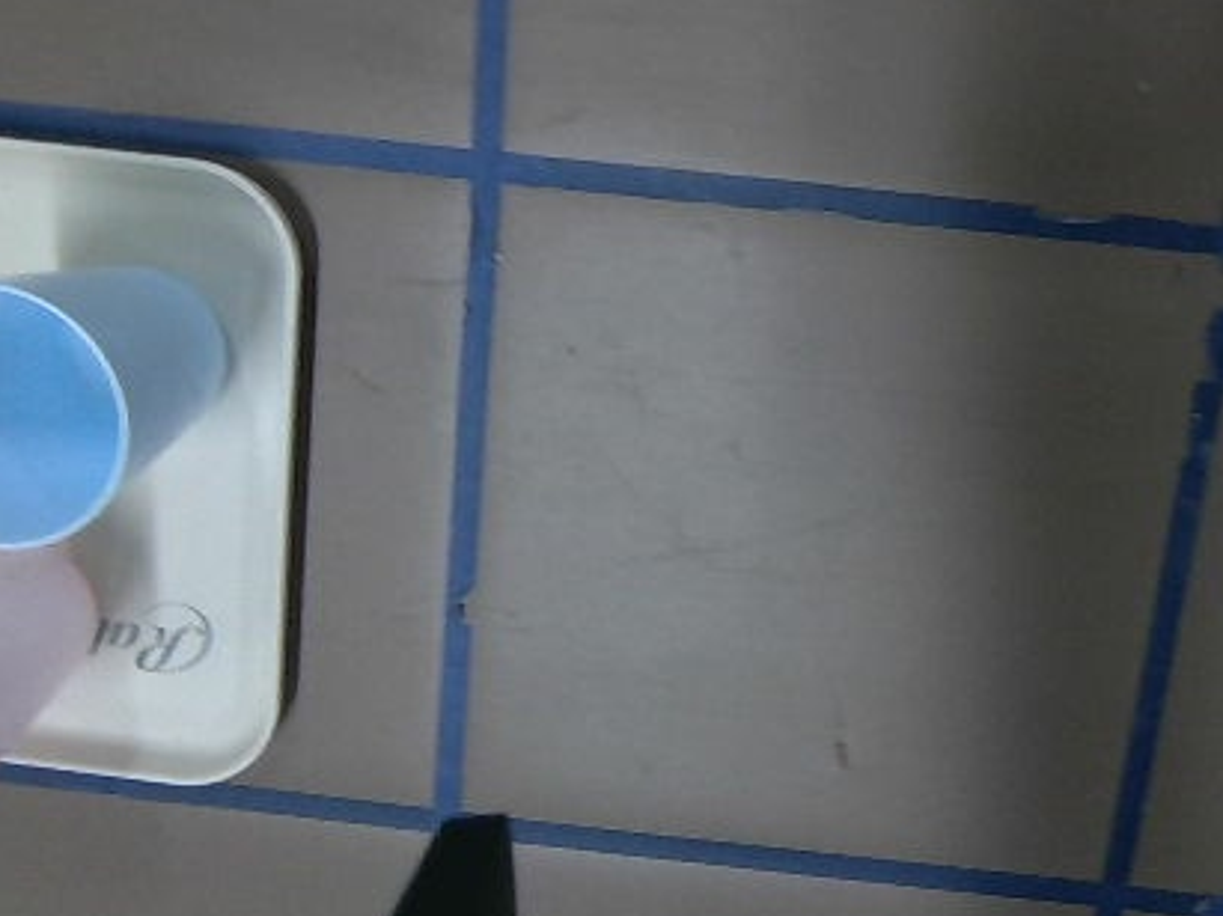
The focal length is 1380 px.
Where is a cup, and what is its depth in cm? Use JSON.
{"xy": [16, 394], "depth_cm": 42.3}
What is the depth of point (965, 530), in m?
0.46
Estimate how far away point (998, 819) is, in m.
0.49
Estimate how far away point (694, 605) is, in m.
0.47
